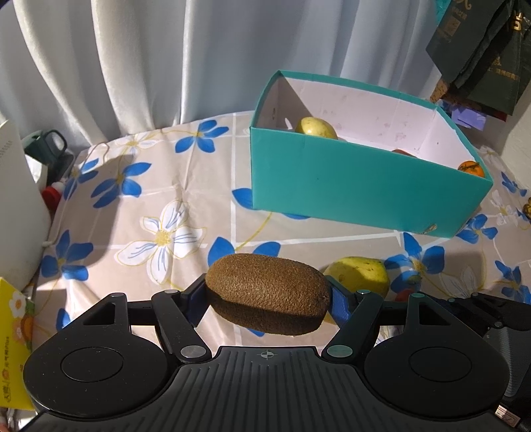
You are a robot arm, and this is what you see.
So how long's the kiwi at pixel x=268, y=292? roughly 6.3 cm
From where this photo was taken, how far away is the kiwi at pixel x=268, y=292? roughly 11.3 cm
